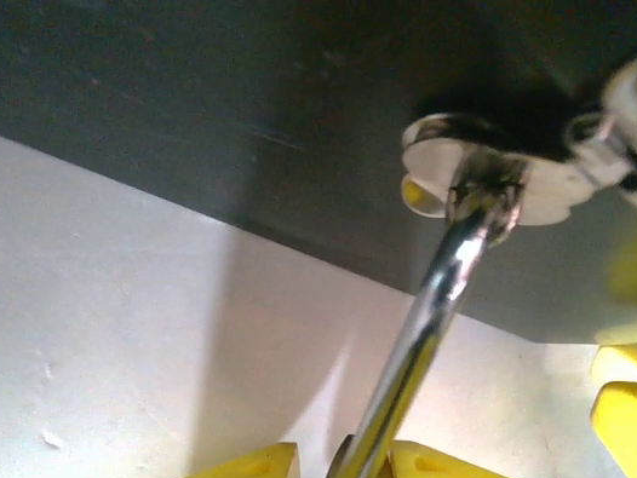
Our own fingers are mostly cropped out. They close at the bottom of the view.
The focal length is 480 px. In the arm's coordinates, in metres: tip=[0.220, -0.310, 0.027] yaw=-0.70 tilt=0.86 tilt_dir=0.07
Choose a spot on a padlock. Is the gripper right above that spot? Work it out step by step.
Padlock: pixel (417, 193)
Where the gripper would land: (300, 454)
Offset right in the picture ≈ -0.013 m (measured parallel to the ground, though from here the point appears right of the landing spot)
Offset up in the picture ≈ 0.044 m
Picture right, in the arm's axes = (cos(yaw), sin(yaw)) = (cos(-0.70), sin(-0.70)) = (0.765, -0.644)
Picture up, in the arm's axes = (-sin(yaw), cos(yaw)) = (0.644, 0.765)
Move = offset right × picture right + offset up × picture up = -0.013 × (0.765, -0.644) + 0.044 × (0.644, 0.765) = (0.018, 0.042) m
Target = tip + move = (0.220, -0.310) + (0.018, 0.042) = (0.238, -0.268) m
Distance to move = √(0.018² + 0.042²) = 0.046 m
Lined up (within 0.02 m)? 0.046 ≥ 0.02, so no
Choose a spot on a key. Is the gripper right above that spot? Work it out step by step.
Key: pixel (423, 340)
Where the gripper would land: (300, 454)
Offset right in the picture ≈ -0.016 m (measured parallel to the ground, though from here the point appears right of the landing spot)
Offset up in the picture ≈ 0.025 m
Picture right, in the arm's axes = (cos(yaw), sin(yaw)) = (cos(-0.70), sin(-0.70)) = (0.765, -0.644)
Picture up, in the arm's axes = (-sin(yaw), cos(yaw)) = (0.644, 0.765)
Move = offset right × picture right + offset up × picture up = -0.016 × (0.765, -0.644) + 0.025 × (0.644, 0.765) = (0.004, 0.029) m
Target = tip + move = (0.220, -0.310) + (0.004, 0.029) = (0.224, -0.281) m
Distance to move = √(0.004² + 0.029²) = 0.029 m
Lined up (within 0.02 m)? 0.029 ≥ 0.02, so no
